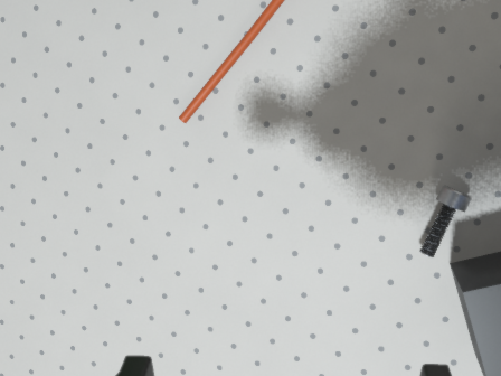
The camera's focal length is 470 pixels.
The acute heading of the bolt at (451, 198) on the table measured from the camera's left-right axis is 68°.
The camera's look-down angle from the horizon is 72°.
